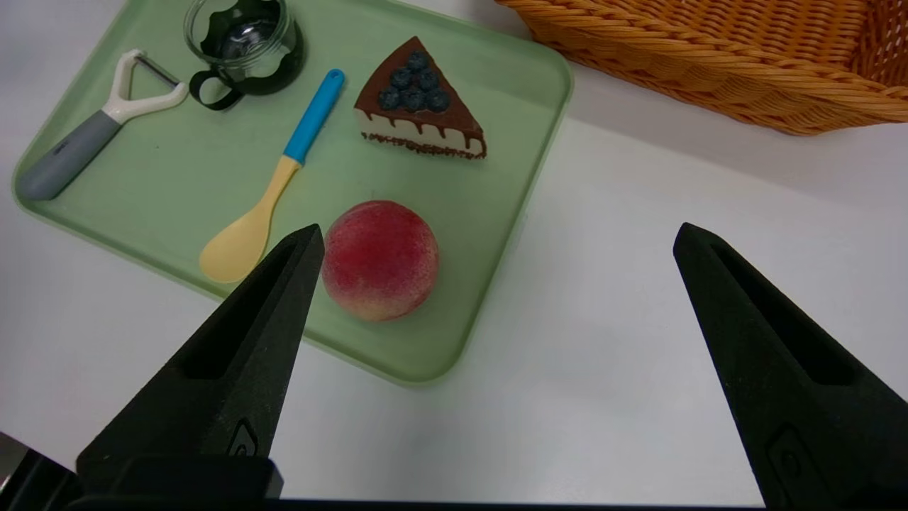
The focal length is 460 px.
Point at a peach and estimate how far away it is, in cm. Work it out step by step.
Position in the image: (379, 268)
Endpoints: (374, 320), (387, 200)
Size in the image = sqrt((387 - 374)^2 + (320 - 200)^2) = 121 px
Actual size ≈ 7.3 cm
Distance = focal length * actual size / size in the image = 460 * 7.3 / 121 = 27.8 cm
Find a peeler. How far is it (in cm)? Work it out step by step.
Position in the image: (61, 164)
Endpoints: (50, 199), (160, 68)
Size in the image = sqrt((160 - 50)^2 + (199 - 68)^2) = 171 px
Actual size ≈ 13.4 cm
Distance = focal length * actual size / size in the image = 460 * 13.4 / 171 = 36.0 cm
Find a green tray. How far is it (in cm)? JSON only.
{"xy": [178, 176], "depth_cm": 35.7}
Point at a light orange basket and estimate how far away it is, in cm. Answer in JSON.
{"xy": [792, 64], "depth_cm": 24.7}
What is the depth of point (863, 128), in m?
0.326
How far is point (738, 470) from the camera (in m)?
0.278
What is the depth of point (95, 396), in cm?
32.1
